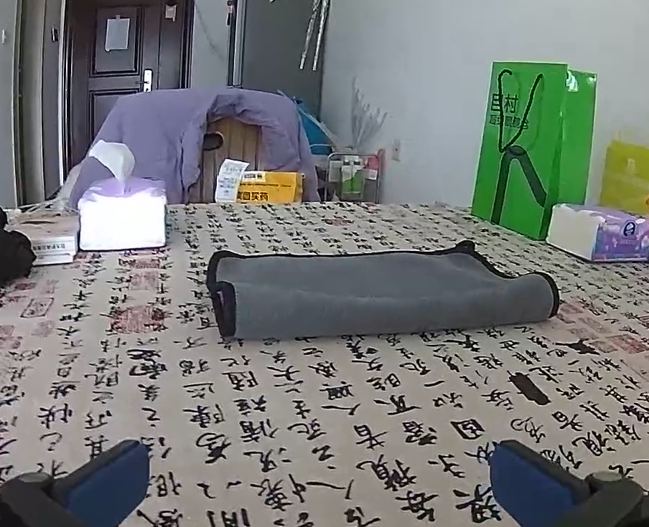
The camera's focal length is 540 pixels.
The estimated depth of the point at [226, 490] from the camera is 229 mm.
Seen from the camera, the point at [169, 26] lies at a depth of 4349 mm.
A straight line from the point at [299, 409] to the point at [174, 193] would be 927 mm long.
